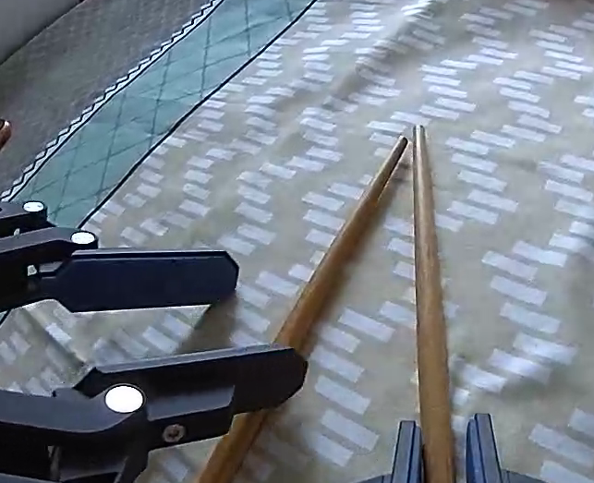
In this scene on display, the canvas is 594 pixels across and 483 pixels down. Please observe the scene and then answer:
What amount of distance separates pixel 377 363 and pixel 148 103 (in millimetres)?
214

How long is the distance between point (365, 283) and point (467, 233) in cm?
3.4

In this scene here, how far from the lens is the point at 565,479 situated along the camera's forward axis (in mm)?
106

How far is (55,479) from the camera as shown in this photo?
9.4cm

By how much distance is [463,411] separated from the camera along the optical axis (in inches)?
5.00

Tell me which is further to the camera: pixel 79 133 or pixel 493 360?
pixel 79 133

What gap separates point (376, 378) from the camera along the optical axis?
0.142 m

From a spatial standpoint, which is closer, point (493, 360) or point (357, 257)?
point (493, 360)

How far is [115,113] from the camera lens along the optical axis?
1.012ft

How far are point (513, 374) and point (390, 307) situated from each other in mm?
40

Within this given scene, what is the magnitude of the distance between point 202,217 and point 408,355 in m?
0.103

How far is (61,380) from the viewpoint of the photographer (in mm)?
184

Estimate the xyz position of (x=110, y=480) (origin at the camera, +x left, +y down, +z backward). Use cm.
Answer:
(3.7, 4.3, -9.7)

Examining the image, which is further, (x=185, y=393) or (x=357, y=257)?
(x=357, y=257)

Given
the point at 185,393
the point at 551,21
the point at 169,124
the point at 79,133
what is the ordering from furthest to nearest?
the point at 79,133, the point at 169,124, the point at 551,21, the point at 185,393

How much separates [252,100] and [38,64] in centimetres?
27.3

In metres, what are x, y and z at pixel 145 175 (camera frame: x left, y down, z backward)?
(0.069, -0.030, -0.249)

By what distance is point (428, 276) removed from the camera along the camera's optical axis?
15.4 cm

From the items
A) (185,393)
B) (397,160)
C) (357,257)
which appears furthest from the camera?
(397,160)

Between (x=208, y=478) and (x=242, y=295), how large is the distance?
6.1cm

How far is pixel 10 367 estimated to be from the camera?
20.0 cm

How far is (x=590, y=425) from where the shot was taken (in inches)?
4.40

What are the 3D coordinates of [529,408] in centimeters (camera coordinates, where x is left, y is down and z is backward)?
(-5.4, 3.9, -12.1)
